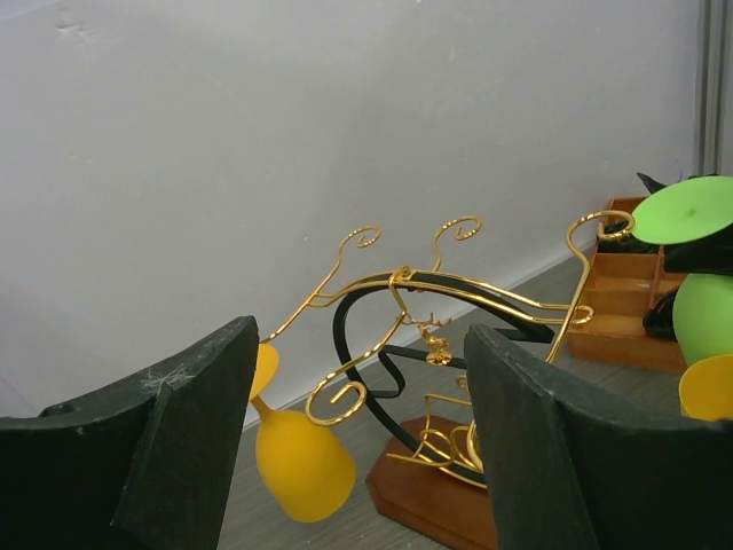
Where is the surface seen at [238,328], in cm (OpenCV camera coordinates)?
(-3.7, 1.5, 13.0)

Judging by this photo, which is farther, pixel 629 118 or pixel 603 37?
pixel 629 118

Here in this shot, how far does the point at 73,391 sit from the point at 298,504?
0.40 metres

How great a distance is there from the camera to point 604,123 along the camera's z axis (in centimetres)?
71.7

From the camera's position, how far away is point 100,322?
59.3cm

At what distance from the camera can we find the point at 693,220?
1.020 feet

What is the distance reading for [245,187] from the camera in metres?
0.58

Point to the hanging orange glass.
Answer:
(300, 464)

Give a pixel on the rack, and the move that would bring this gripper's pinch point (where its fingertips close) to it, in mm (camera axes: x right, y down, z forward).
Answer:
[460,293], offset (70, -5, 171)

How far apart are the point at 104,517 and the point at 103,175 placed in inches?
21.99

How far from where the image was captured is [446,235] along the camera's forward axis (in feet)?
2.33

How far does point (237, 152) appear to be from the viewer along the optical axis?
565 millimetres

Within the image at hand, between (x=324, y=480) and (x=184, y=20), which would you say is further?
(x=184, y=20)

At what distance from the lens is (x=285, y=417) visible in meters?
0.41

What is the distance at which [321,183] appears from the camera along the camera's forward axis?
0.61 meters

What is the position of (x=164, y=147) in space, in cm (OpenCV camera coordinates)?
(-24.4, -15.6, 53.7)

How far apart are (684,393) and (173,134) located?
573mm

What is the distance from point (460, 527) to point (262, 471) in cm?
21.0

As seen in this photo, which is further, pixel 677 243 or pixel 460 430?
pixel 460 430
